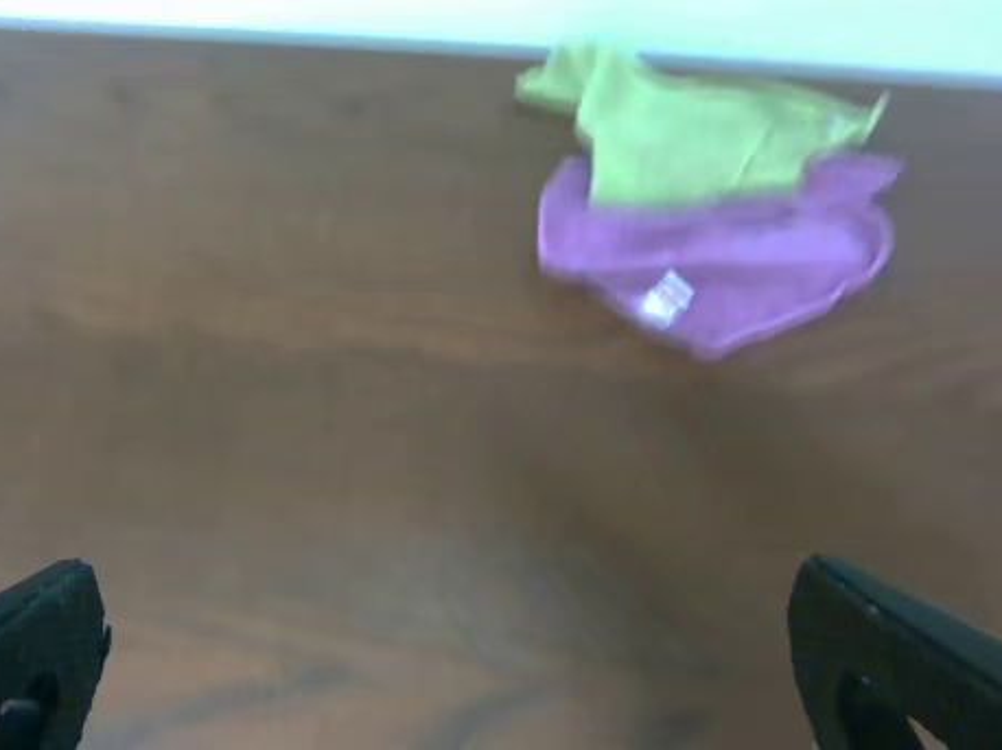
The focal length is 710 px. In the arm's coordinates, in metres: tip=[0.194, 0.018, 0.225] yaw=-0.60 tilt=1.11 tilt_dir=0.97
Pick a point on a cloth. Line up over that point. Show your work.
Cloth: pixel (720, 272)
Where the gripper would land: below the picture
Gap right in the picture ≈ 0.171 m
Gap up in the picture ≈ 0.278 m
Picture right, in the arm's axes = (cos(yaw), sin(yaw)) = (cos(-0.60), sin(-0.60)) = (0.825, -0.565)
Picture up, in the arm's axes = (-sin(yaw), cos(yaw)) = (0.565, 0.825)
Move = gap right · picture right + gap up · picture up = 0.171 · (0.825, -0.565) + 0.278 · (0.565, 0.825) = (0.298, 0.133) m
Target = tip + move = (0.194, 0.018) + (0.298, 0.133) = (0.492, 0.151) m
Length of the move = √(0.298² + 0.133²) = 0.326 m
Lined up to begin with (within 0.02 m)? 0.326 ≥ 0.02, so no
